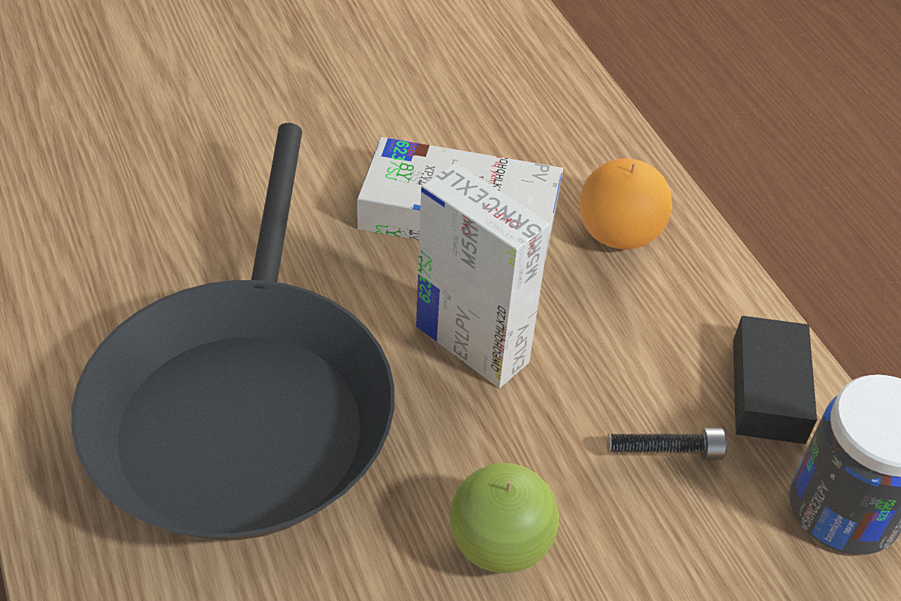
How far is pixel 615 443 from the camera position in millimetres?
919

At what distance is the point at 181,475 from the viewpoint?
89.7 centimetres

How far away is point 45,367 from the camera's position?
964 millimetres

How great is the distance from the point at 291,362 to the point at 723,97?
5.603ft

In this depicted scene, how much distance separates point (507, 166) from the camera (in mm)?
1092

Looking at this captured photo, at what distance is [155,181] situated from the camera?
1.113m

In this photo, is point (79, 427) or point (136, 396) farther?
point (136, 396)

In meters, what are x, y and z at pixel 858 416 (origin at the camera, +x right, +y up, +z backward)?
(0.280, -0.080, -0.820)

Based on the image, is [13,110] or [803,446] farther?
[13,110]

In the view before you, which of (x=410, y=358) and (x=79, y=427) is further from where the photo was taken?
(x=410, y=358)

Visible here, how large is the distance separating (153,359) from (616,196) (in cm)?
41.2

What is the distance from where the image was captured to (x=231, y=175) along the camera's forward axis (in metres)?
1.124

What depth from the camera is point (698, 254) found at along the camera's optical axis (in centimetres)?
108.3

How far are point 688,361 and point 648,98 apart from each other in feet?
5.044

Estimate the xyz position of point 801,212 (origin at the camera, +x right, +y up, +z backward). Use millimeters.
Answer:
(660, 166, -2242)

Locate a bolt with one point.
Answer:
(671, 443)

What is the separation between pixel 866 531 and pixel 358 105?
0.636 m

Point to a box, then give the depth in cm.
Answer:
(479,272), 89.8 cm

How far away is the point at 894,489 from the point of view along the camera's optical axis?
810mm
